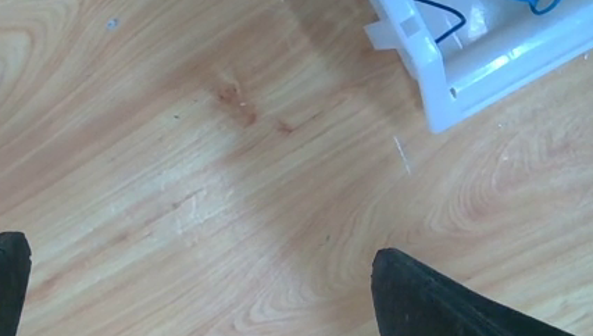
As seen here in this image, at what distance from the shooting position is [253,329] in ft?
1.175

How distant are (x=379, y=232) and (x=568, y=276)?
0.356 feet

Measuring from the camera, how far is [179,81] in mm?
330

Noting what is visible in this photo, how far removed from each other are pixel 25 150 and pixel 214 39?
12.7cm

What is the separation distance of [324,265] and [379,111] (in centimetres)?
9.3

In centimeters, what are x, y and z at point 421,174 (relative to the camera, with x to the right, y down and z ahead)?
(6.7, 0.4, 34.7)

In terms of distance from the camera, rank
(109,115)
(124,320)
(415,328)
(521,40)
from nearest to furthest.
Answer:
(415,328) → (521,40) → (109,115) → (124,320)

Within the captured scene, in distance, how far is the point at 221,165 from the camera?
340 millimetres

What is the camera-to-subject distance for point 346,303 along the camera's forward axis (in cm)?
35.8

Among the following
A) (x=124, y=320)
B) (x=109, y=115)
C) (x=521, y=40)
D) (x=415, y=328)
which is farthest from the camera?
(x=124, y=320)

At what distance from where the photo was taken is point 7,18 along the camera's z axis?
1.041 feet

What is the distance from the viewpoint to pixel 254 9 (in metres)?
0.326

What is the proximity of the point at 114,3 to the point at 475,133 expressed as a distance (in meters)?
0.210

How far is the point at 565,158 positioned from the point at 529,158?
19mm

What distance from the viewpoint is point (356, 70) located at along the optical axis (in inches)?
13.19

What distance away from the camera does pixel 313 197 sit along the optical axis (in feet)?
1.135

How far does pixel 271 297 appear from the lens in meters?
0.355

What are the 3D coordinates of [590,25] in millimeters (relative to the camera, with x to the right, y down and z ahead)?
(133, -65, 298)

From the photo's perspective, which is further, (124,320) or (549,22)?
(124,320)

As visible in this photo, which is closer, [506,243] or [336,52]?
[336,52]

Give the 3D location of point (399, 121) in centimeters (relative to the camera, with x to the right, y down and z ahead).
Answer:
(5.5, -2.5, 34.1)

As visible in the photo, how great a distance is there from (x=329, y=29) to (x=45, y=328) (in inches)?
9.65
